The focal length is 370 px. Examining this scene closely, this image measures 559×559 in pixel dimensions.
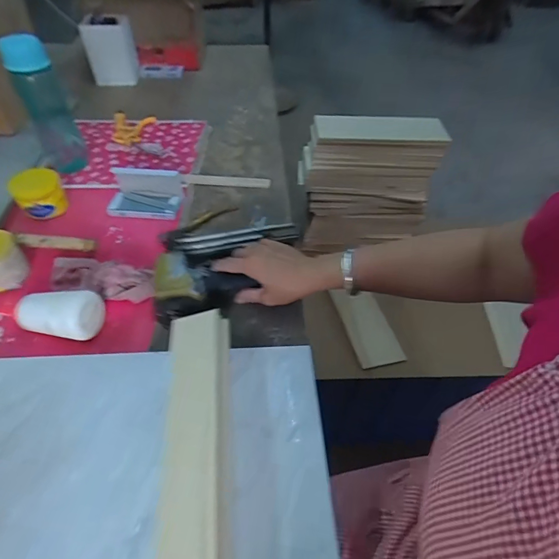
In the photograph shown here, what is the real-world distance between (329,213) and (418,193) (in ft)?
0.68

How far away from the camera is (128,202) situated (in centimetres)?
69.7

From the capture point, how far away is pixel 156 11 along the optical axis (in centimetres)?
108.9

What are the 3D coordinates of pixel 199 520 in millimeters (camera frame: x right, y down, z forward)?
(-74, 223, 345)

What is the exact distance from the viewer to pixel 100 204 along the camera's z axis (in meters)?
0.73

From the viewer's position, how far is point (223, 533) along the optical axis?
0.34 meters

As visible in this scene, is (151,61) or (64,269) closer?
(64,269)

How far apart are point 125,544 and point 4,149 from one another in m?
0.83

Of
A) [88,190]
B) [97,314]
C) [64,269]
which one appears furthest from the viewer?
[88,190]

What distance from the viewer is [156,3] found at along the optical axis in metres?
1.07

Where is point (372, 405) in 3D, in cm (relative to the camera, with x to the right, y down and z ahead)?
(23.0, 31.3, 92.5)

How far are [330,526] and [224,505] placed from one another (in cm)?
10.4

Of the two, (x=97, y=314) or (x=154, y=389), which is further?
(x=97, y=314)

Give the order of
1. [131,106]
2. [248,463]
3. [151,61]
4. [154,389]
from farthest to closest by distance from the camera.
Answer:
[151,61], [131,106], [154,389], [248,463]

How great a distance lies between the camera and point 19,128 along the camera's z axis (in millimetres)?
879

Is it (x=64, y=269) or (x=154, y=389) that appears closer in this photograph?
(x=154, y=389)

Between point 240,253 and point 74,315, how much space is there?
9.11 inches

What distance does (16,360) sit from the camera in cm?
47.3

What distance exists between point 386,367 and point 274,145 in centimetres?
56.5

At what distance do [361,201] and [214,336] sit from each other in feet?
1.84

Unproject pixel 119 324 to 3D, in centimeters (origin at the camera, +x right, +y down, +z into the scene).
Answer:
(-22.9, 6.5, 53.5)

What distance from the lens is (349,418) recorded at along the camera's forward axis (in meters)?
0.95

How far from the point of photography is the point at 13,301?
574 millimetres
